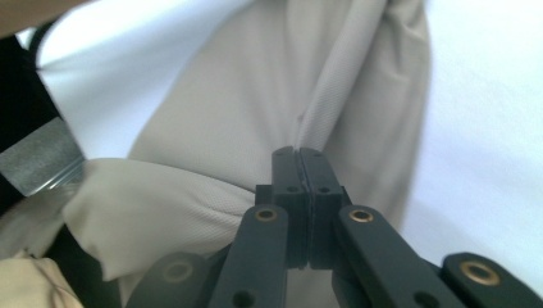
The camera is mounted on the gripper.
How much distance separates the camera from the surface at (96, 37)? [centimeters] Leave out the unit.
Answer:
33.2
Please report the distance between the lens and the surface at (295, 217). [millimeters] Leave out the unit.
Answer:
80
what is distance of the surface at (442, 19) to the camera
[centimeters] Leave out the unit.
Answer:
21.6
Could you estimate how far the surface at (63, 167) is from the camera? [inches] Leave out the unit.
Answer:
48.7
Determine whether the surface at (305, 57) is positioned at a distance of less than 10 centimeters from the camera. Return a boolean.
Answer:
False
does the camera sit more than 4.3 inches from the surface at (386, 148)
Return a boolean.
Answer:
True
